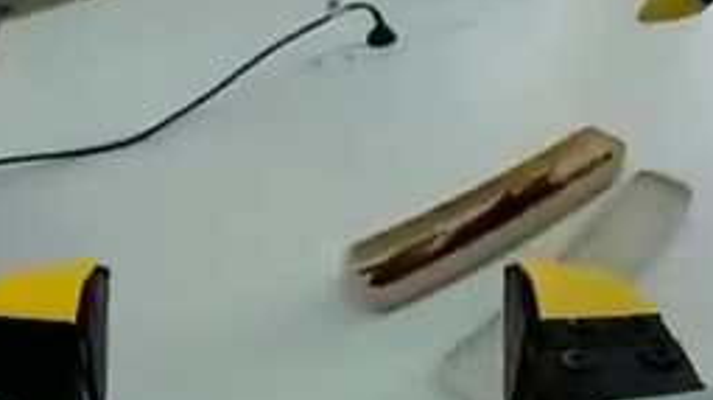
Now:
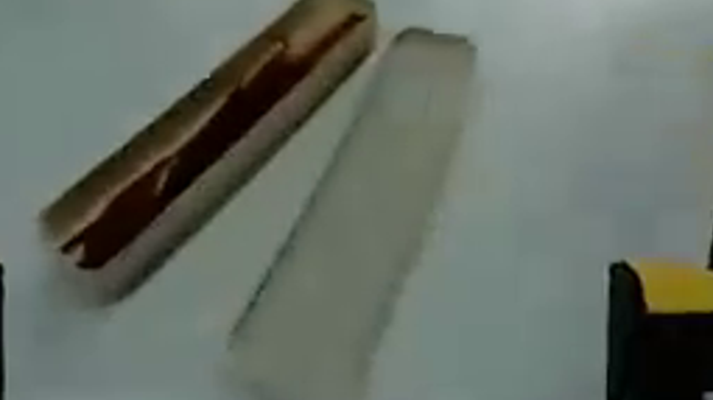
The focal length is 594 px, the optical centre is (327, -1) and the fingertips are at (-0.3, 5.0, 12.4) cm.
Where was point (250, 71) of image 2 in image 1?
[523, 181]
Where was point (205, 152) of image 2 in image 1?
[474, 231]
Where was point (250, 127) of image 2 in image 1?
[508, 220]
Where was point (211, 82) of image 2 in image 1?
[494, 183]
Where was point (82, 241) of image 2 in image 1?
[372, 270]
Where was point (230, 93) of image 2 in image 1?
[504, 194]
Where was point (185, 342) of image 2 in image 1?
[420, 352]
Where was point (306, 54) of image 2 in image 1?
[565, 176]
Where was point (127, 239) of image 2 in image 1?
[402, 274]
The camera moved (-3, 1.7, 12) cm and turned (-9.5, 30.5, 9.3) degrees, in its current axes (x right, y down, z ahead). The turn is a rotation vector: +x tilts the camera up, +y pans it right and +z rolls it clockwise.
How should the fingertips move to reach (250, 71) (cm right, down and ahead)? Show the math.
Same point in image 1: (523, 181)
Lens distortion: too large to triangulate
Depth ≈ 33.1 cm
Right of the camera = (x − centre x) × depth / focal length = (250 − 327) × 33.1 / 594 = -4.3 cm
Down from the camera = (y − centre y) × depth / focal length = (71 − (-1)) × 33.1 / 594 = 4.0 cm
Offset = (right, down, depth) − fingertips = (-4.3, 4.0, 33.1) − (-0.3, 5.0, 12.4) = (-4.0, -1.0, 20.7) cm
Is that point where the fingertips would close? no
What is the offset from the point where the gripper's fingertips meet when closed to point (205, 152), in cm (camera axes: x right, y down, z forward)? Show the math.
Same point in image 1: (474, 231)
Lens distortion: too large to triangulate
Depth ≈ 27.8 cm
Right of the camera ≈ -5.9 cm
Down from the camera ≈ 7.4 cm
Offset = (right, down, depth) − fingertips = (-5.9, 7.4, 27.8) − (-0.3, 5.0, 12.4) = (-5.6, 2.4, 15.4) cm
Is that point where the fingertips would close? no
